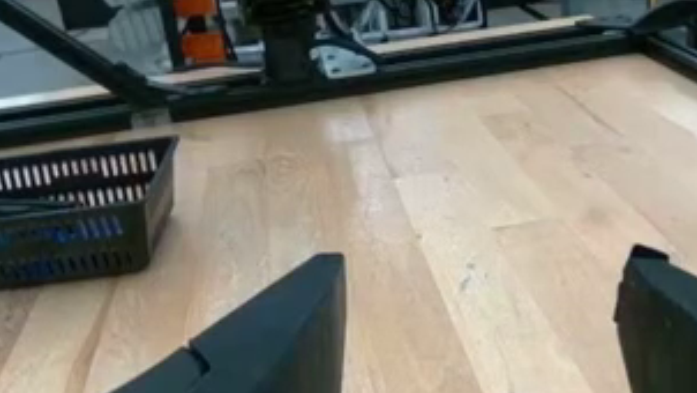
Comparing the surface at 405,292 with the surface at 596,24, the object at greater depth is the surface at 596,24.
In this image, the depth of the surface at 435,327 is roughly 38.9 cm.
Relative to the camera, the surface at 361,49 sits at a depth of 76.3 cm.
In this photo, of the surface at 190,236 and the surface at 610,5, the one closer to the camera is the surface at 190,236.
Judging by eye, the surface at 169,380 is 6.9 cm from the camera.
